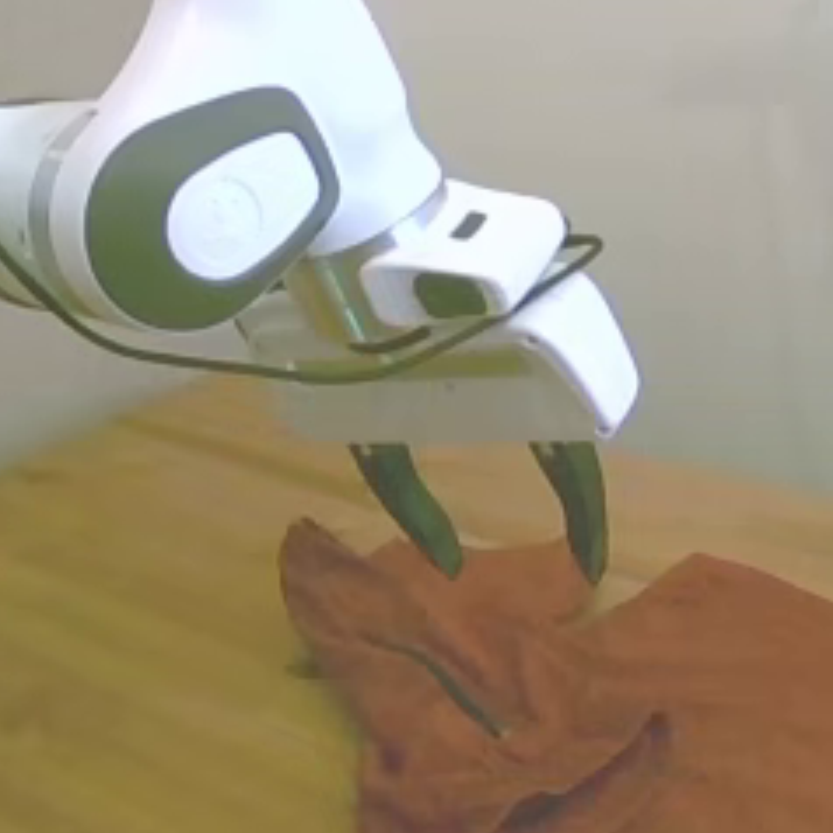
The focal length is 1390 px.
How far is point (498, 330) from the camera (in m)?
0.599
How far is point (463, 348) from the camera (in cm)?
62.5
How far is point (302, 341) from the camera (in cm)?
67.0
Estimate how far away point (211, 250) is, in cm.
52.4
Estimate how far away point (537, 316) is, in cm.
58.2
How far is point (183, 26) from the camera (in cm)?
54.6
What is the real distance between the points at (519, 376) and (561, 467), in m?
0.057
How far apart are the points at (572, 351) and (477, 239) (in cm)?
6.2
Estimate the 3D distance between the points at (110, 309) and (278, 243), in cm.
6.9
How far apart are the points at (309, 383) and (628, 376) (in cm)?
16.3
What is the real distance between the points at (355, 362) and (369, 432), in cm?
4.1
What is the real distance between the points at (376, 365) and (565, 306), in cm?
11.2
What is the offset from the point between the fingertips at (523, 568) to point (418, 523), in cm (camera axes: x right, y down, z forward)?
-5.4, -2.2, 0.3
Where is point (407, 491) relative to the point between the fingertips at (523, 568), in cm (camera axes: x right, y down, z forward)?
-5.9, -4.0, -0.6
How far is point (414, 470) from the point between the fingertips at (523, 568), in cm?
7.5
